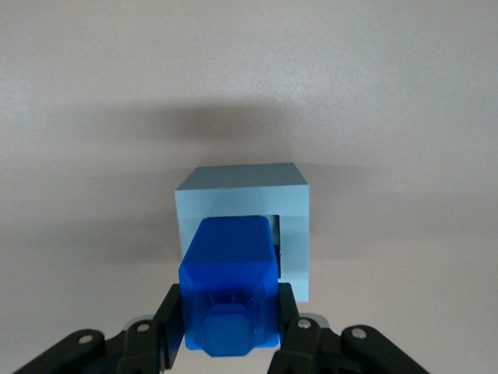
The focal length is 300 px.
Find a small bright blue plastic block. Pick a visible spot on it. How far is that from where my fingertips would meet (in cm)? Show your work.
Where the fingertips would meet: at (233, 290), depth ≈ 15.5 cm
Small bright blue plastic block: at (229, 268), depth ≈ 14.6 cm
Ahead = object depth - fingertip depth = 14.6 - 15.5 = -0.9 cm
Right of the fingertips ≈ -0.2 cm
Down from the fingertips ≈ -1.4 cm
Distance = √(ahead² + right² + down²) = √((-0.9)² + (-0.2)² + (-1.4)²) = 1.7 cm
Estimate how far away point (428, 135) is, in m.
0.270
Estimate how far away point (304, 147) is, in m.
0.273
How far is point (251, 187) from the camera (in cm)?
20.2
